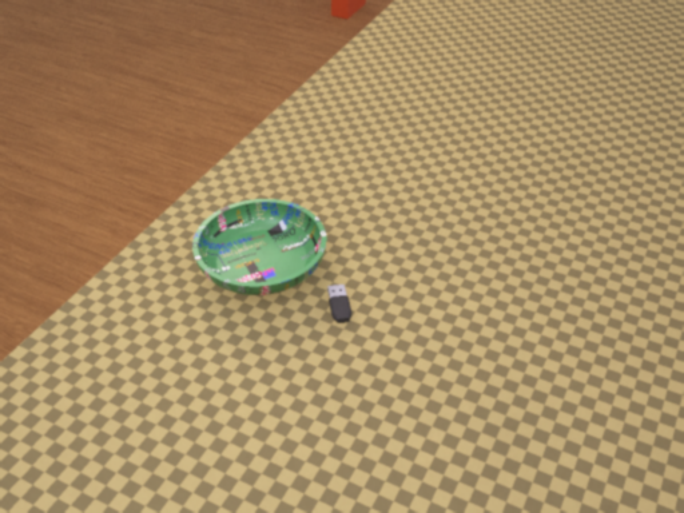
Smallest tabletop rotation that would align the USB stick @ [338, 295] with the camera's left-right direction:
81°
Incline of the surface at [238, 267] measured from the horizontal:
0°
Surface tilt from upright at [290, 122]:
90°
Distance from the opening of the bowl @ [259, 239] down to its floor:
2 centimeters
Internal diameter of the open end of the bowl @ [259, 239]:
9 centimeters
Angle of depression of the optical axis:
42°
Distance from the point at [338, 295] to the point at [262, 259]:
7 centimeters
